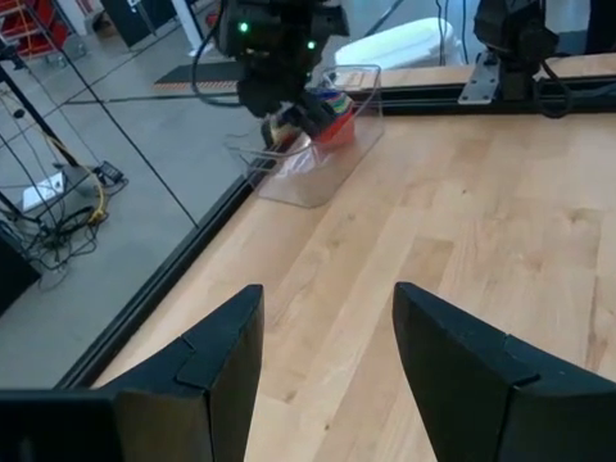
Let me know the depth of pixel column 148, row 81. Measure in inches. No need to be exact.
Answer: It's about 173 in away.
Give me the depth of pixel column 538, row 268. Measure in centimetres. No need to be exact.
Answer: The depth is 44 cm.
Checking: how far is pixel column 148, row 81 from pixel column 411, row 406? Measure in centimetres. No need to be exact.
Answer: They're about 475 cm apart.
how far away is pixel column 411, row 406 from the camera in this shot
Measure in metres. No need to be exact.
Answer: I'd say 0.37 m.
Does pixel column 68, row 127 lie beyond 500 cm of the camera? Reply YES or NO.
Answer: NO
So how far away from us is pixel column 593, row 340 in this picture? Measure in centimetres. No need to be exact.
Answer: About 37 cm.
